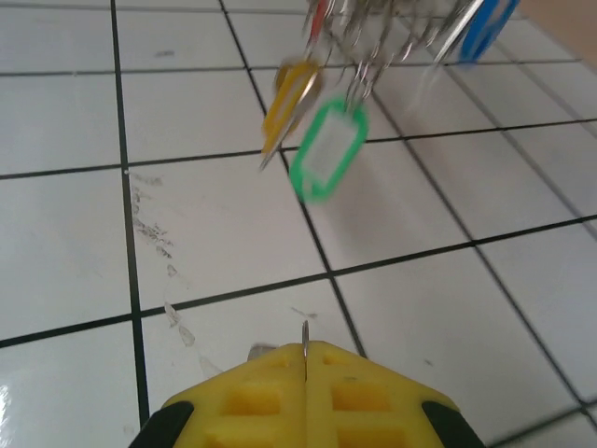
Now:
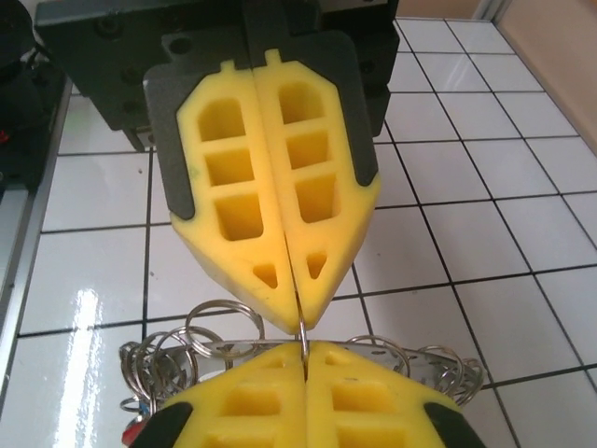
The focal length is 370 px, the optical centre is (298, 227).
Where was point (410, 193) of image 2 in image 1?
[453, 223]
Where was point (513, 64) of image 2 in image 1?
[528, 30]
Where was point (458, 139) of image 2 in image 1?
[496, 128]
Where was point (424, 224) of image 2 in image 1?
[493, 280]
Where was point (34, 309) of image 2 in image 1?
out of view
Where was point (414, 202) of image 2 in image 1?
[463, 238]
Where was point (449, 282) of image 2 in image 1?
[577, 405]
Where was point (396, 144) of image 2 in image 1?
[408, 140]
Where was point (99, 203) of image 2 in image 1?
out of view
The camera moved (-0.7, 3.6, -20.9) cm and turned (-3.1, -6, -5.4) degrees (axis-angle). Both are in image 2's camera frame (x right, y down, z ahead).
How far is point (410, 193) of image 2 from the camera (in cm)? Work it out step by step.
Same point in image 1: (453, 223)
Lens distortion: small
With the camera's turn undone = (453, 223) rotated by (3.1, 6, 5.4) degrees = (502, 220)
Disparity in x = 502 - 410 = 92 px
Pixels from centre = 502 - 298 = 204 px
Depth = (focal length * move right - pixels from centre * move ahead) / disparity = (370 * (-0.7) - 204 * (-20.9)) / 92 = (-259 - (-4263.6)) / 92 = 4004.6 / 92 = 43.5 cm
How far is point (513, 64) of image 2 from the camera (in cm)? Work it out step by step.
Same point in image 1: (528, 30)
Lens distortion: small
With the camera's turn undone = (528, 30) rotated by (3.1, 6, 5.4) degrees = (615, 14)
Disparity in x = 615 - 513 = 102 px
Pixels from centre = 615 - 298 = 317 px
Depth = (focal length * move right - pixels from centre * move ahead) / disparity = (370 * (-0.7) - 317 * (-20.9)) / 102 = (-259 - (-6625.3)) / 102 = 6366.3 / 102 = 62.4 cm
